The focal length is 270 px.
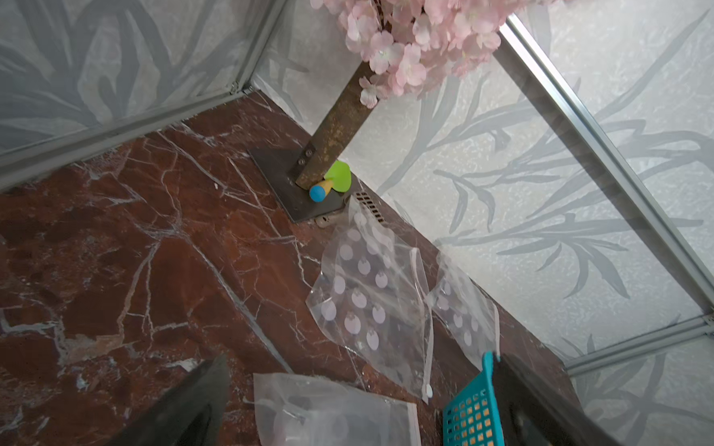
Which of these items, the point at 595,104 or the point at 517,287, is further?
the point at 517,287

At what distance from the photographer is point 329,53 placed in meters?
0.540

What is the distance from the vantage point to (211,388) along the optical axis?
88mm

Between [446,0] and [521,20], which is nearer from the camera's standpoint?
[446,0]

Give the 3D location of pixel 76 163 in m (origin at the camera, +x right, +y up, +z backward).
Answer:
(-0.278, 0.056, -0.270)

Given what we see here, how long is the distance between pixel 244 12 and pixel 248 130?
7.63 inches

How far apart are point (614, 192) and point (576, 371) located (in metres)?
0.568

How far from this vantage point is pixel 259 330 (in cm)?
29.7

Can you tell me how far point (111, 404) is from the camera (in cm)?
20.0

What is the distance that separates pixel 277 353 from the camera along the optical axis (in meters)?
0.295

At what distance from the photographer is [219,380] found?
0.093m

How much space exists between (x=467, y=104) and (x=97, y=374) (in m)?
0.633

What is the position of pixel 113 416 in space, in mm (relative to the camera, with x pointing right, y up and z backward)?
(-173, -128, -198)

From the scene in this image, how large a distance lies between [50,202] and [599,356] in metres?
1.211

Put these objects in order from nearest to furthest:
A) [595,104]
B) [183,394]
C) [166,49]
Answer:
[183,394]
[166,49]
[595,104]

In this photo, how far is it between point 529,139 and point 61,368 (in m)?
0.723

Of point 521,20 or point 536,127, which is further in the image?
point 536,127

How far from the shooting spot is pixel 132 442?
0.209 ft

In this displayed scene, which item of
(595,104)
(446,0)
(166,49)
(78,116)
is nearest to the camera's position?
(446,0)

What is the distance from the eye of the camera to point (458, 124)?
0.570 m

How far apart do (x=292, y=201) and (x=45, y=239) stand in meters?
0.264

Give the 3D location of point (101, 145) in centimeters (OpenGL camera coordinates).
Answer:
(-28.2, 8.0, -30.0)

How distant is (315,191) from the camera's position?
0.420 metres
